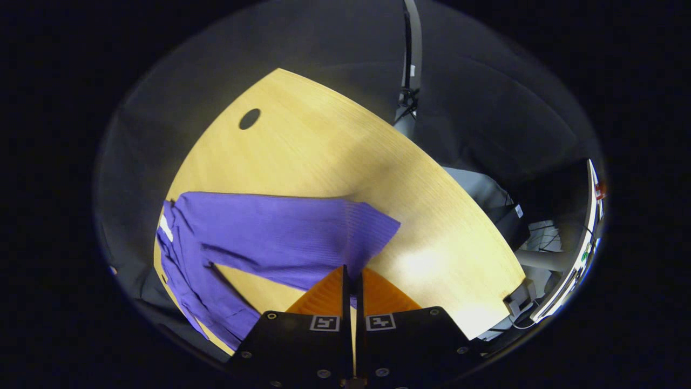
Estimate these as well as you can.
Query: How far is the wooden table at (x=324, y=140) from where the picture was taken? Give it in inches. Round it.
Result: 8 in from the camera.
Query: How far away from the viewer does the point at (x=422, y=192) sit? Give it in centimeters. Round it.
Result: Roughly 18 cm from the viewpoint.
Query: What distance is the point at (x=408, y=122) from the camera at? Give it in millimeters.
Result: Estimated at 928 mm.
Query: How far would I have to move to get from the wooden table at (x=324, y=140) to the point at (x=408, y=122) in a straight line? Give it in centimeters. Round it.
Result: I'd say 94 cm.
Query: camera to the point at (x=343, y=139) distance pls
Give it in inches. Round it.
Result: The point at (x=343, y=139) sits about 8 in away.
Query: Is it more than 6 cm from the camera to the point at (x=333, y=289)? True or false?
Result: True
